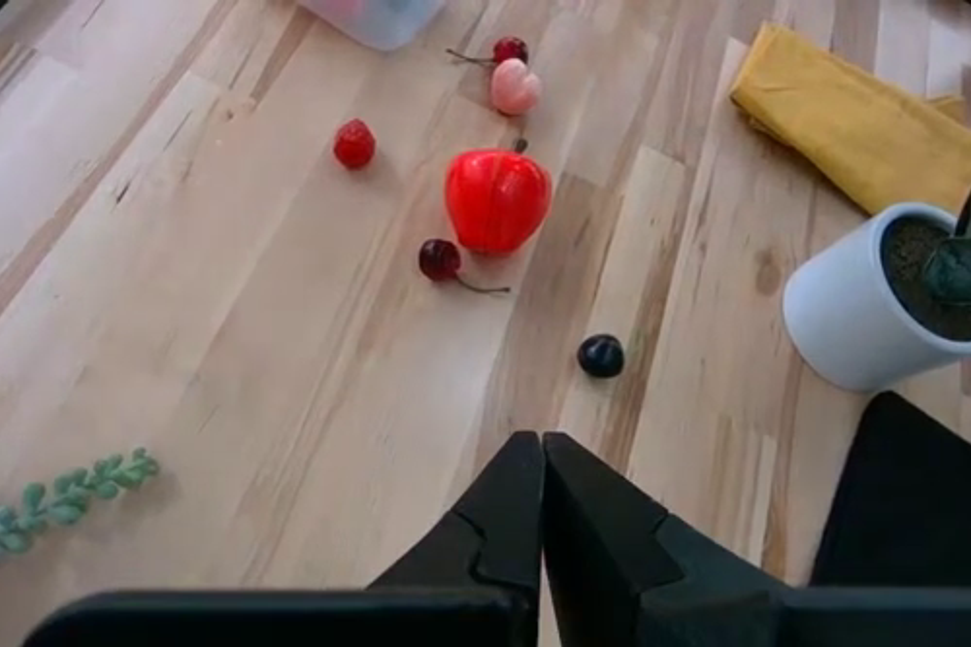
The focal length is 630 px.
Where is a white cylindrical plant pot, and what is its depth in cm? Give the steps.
Location: (863, 340)
Edge pixels: (845, 238), (930, 368)
Size in pixels = √((930 - 845)² + (368 - 238)²) = 155 px
Real size ≈ 8.7 cm
Depth = focal length · real size / size in pixels = 630 · 8.7 / 155 = 35.4 cm
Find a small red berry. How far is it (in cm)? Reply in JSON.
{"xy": [354, 142], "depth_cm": 34.5}
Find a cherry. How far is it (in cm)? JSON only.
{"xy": [439, 253], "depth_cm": 33.5}
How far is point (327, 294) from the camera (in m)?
0.331
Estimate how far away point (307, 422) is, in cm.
30.6
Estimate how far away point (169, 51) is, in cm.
35.5
